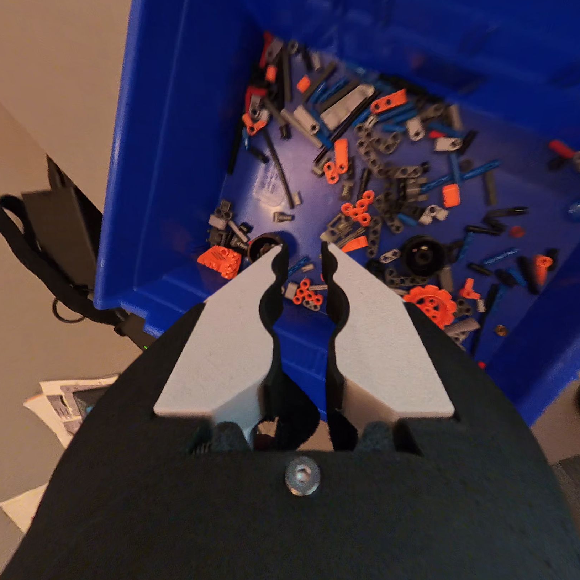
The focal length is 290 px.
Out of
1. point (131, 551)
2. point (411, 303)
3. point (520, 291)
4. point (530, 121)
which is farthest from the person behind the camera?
point (520, 291)

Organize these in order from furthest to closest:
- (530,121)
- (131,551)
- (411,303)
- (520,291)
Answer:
1. (520,291)
2. (530,121)
3. (411,303)
4. (131,551)

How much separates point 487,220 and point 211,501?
230mm

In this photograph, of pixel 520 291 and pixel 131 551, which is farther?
pixel 520 291

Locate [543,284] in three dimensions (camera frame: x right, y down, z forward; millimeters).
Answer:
(187, -4, 201)

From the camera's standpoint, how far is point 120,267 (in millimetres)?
184

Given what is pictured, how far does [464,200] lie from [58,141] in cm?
35.5

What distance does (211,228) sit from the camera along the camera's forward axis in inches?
9.95

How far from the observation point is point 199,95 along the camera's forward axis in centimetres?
17.4

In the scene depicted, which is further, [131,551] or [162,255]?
[162,255]

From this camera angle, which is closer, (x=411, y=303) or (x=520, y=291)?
(x=411, y=303)

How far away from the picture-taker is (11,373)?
0.45 metres

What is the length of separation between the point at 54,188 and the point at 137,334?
0.17 m

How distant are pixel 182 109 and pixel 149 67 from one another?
28 millimetres

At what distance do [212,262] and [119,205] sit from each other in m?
0.10

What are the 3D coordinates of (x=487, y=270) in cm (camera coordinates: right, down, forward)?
(14.8, -1.5, 20.5)

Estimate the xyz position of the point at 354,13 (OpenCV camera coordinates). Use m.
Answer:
(0.034, -0.145, 0.141)

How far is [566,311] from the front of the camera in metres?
0.18

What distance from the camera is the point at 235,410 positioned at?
0.07m

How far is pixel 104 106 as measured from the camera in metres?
0.25

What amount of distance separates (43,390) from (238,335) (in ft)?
1.65

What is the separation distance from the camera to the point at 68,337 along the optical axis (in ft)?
1.28

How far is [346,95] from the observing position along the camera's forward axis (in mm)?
195
